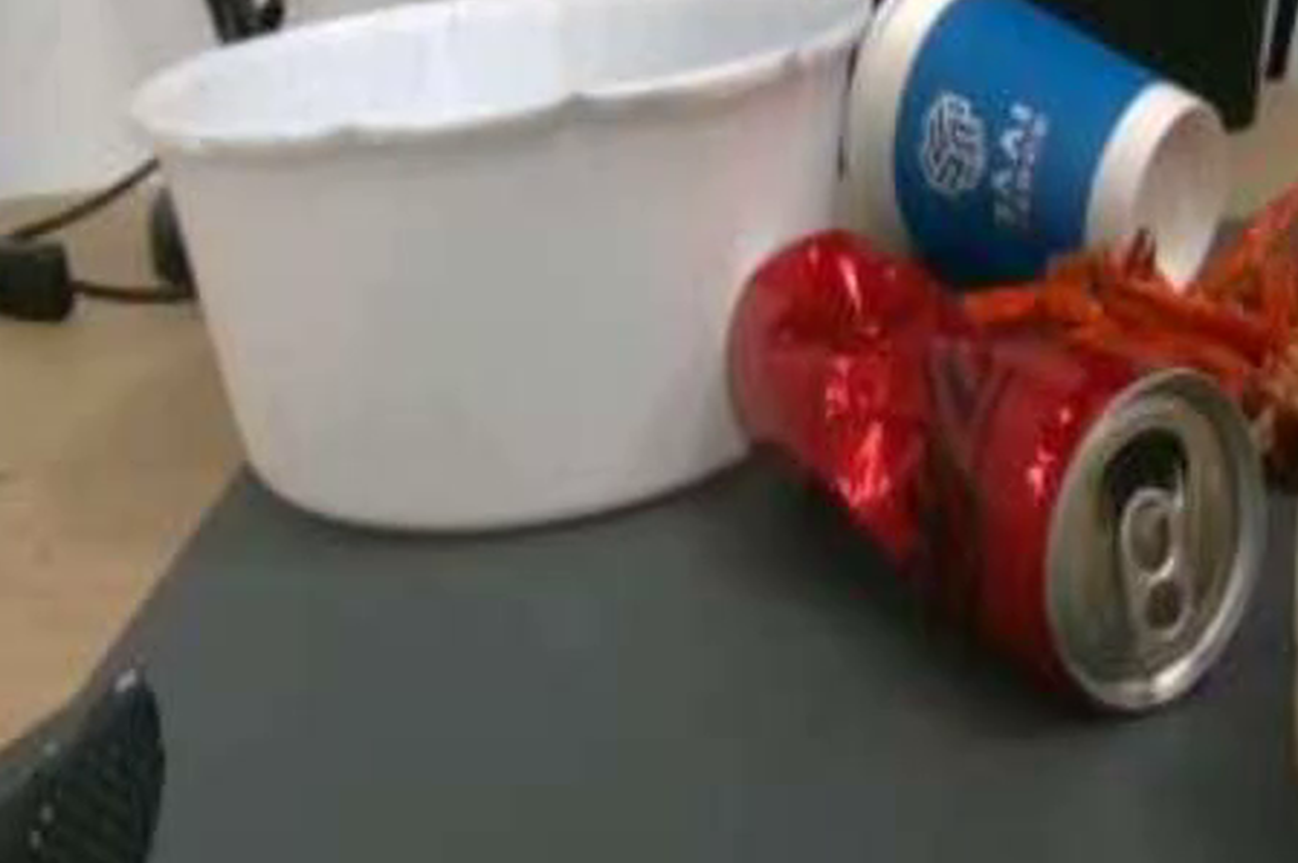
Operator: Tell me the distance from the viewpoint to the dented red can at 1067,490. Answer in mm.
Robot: 268 millimeters.
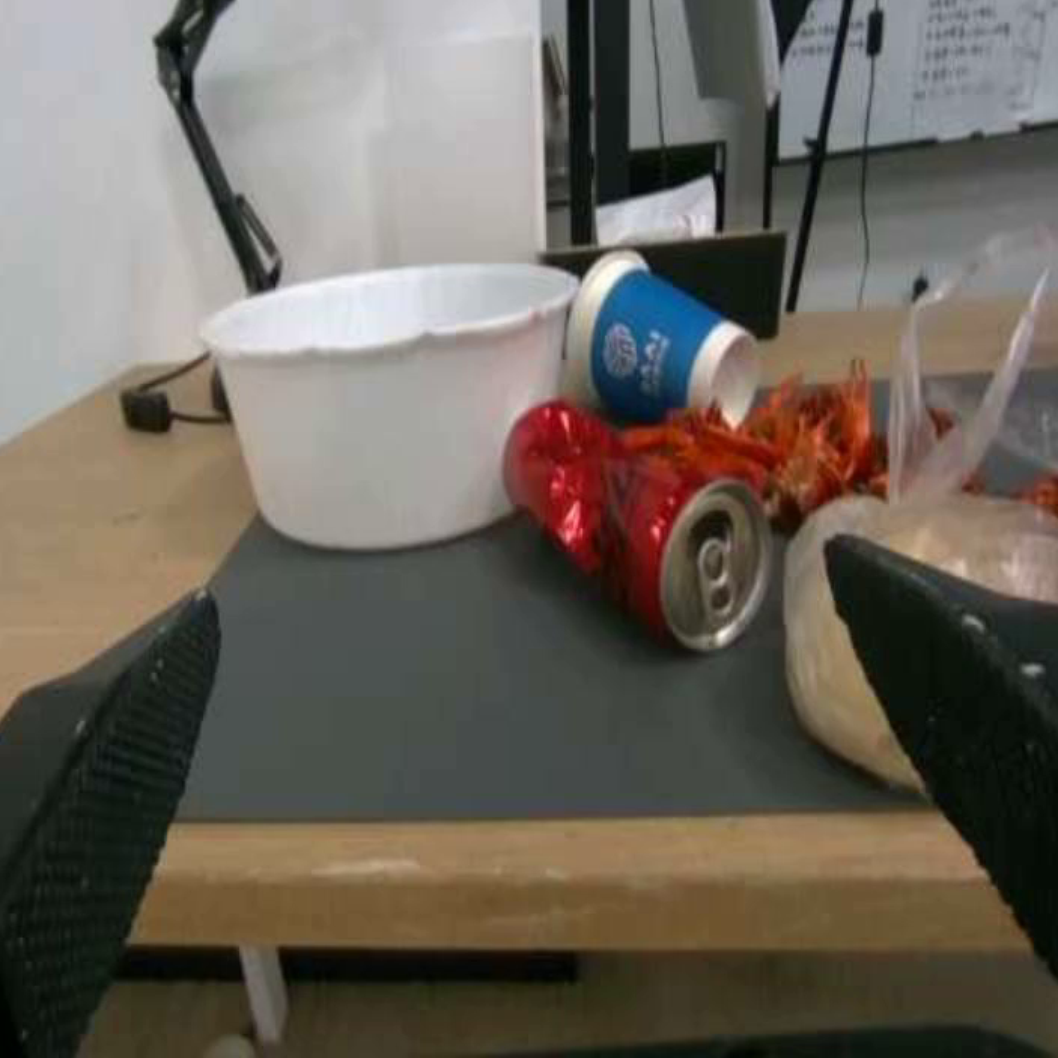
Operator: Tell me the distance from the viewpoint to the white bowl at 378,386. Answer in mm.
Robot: 353 millimeters.
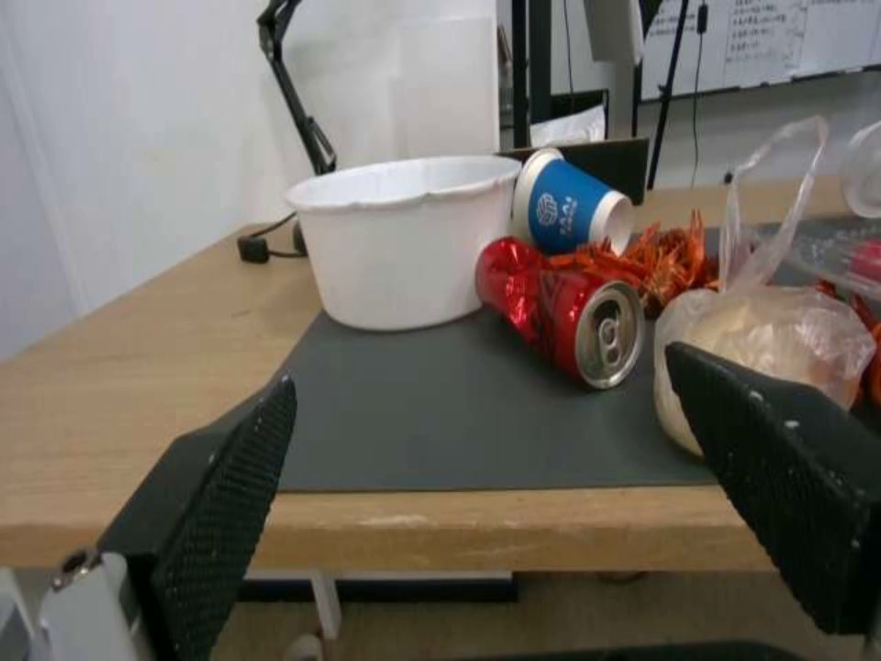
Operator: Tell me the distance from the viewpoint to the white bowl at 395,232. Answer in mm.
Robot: 347 millimeters.
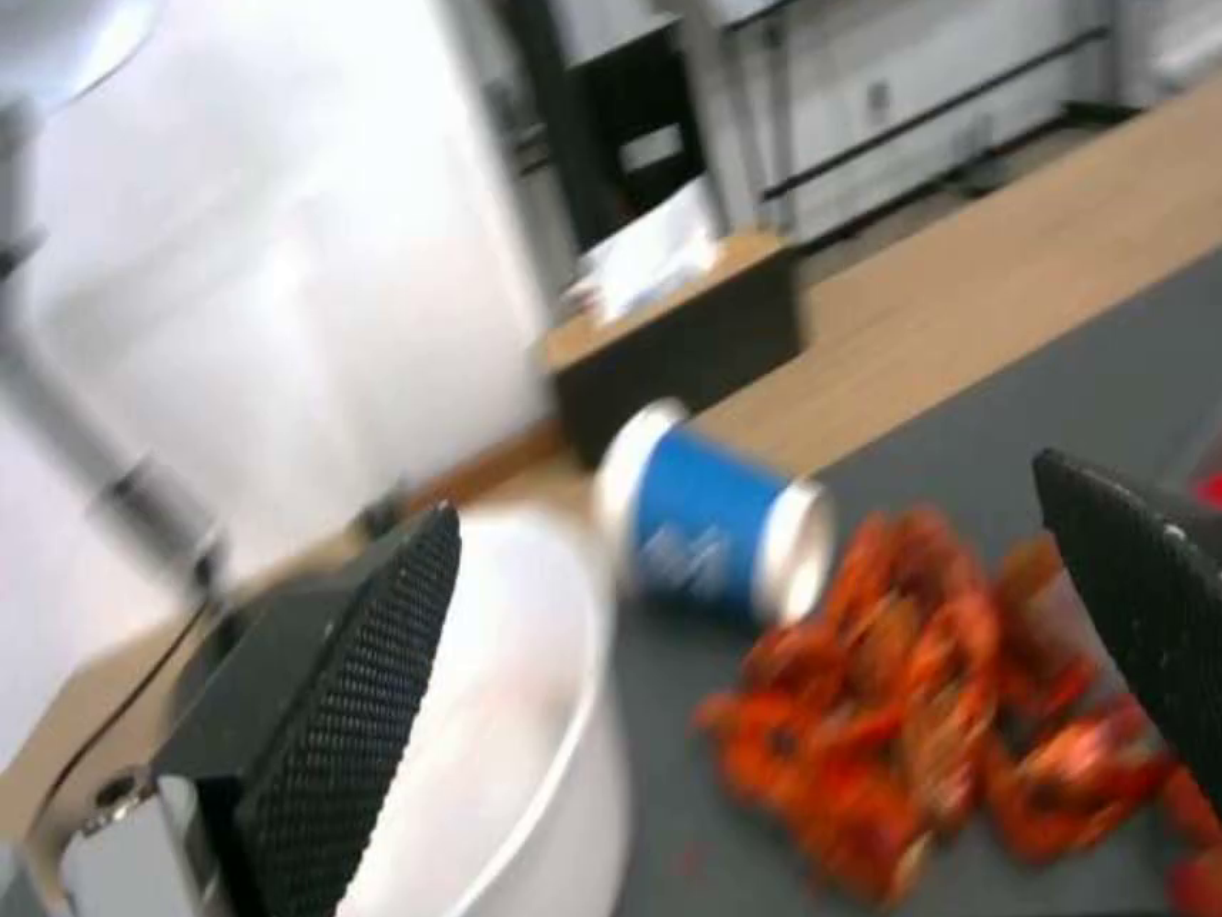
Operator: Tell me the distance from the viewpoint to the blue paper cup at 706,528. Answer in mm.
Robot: 375 millimeters.
